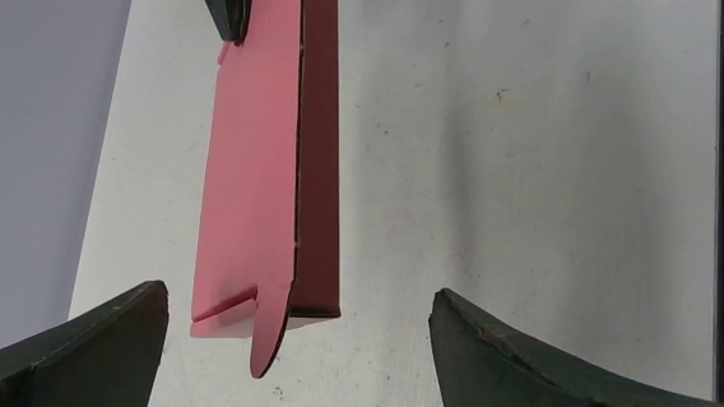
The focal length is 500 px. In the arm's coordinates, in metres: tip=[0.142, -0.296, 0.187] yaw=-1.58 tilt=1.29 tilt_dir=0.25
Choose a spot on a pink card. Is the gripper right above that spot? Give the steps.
Pink card: pixel (267, 276)
Where the gripper would land: (296, 298)
Gap right in the picture ≈ 0.004 m
Gap up in the picture ≈ 0.004 m
Picture right, in the arm's axes = (cos(yaw), sin(yaw)) = (cos(-1.58), sin(-1.58)) = (-0.009, -1.000)
Picture up, in the arm's axes = (-sin(yaw), cos(yaw)) = (1.000, -0.009)
Move = gap right · picture right + gap up · picture up = 0.004 · (-0.009, -1.000) + 0.004 · (1.000, -0.009) = (0.004, -0.004) m
New position = tip + move = (0.142, -0.296) + (0.004, -0.004) = (0.146, -0.300) m
Distance to move = √(0.004² + (-0.004)²) = 0.006 m
Lined up (within 0.02 m)? 0.006 < 0.02, so yes
